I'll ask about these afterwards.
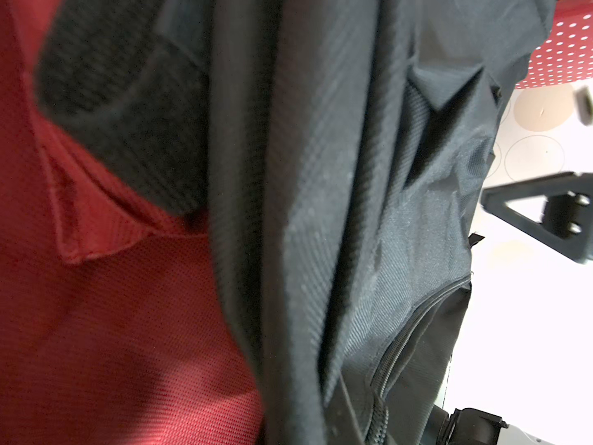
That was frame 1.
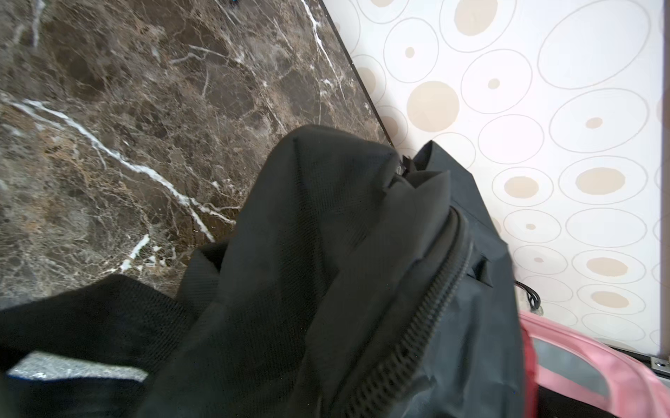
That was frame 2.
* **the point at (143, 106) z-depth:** 0.258 m.
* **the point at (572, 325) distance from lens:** 0.696 m.
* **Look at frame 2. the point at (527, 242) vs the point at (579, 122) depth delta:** 0.208 m.
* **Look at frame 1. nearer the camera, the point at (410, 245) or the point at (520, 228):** The point at (410, 245).
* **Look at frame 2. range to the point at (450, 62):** 0.432 m.
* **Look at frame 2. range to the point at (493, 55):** 0.396 m.
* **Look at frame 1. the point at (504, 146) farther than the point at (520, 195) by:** 0.401 m.
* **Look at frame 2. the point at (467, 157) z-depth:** 0.539 m.
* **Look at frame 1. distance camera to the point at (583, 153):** 0.547 m.
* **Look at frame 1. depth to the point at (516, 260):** 0.631 m.
